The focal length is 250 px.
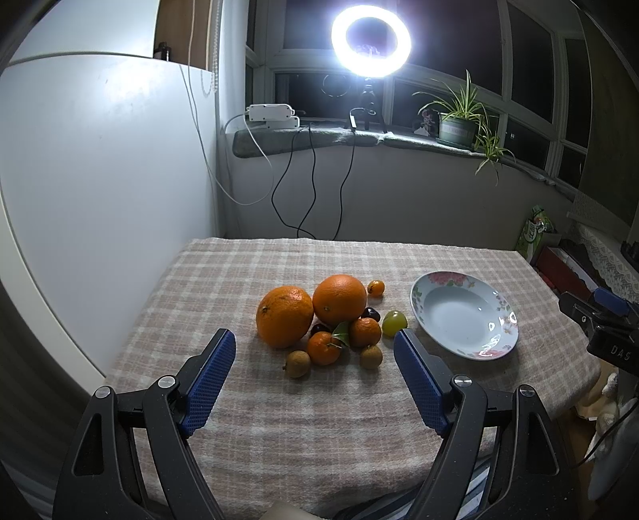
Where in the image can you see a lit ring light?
(370,41)

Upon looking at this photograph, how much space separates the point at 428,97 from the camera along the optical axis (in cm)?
111.2

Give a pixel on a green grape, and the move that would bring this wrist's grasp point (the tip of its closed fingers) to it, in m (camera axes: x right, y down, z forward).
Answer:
(395, 323), offset (0.101, 0.037, 0.161)

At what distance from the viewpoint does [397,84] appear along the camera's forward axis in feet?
3.583

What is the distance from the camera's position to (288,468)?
6.51 inches

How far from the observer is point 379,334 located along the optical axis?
273 millimetres

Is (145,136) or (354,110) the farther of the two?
(354,110)

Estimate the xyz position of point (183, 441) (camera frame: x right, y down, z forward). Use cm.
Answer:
(-3.8, 5.0, 5.0)

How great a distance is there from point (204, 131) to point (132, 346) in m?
0.535

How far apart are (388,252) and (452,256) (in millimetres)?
146

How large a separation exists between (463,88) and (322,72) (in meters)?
0.896

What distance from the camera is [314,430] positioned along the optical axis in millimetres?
199

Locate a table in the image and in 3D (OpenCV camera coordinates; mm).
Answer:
[278,439], at (-34, 164, 188)

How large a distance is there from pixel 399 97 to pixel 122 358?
5.333 ft

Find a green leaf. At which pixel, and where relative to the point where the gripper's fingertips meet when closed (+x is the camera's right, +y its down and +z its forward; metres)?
(341, 333), offset (0.028, 0.038, 0.127)

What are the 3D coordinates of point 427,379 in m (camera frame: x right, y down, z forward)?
(0.041, 0.042, 0.077)

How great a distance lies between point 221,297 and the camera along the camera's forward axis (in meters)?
0.350

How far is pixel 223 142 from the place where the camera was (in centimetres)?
62.5

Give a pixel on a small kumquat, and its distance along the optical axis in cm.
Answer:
(376, 287), 35.6 cm

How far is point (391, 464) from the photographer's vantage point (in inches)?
6.49

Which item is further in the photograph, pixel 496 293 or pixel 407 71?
pixel 407 71

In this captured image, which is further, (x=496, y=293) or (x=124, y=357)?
(x=496, y=293)
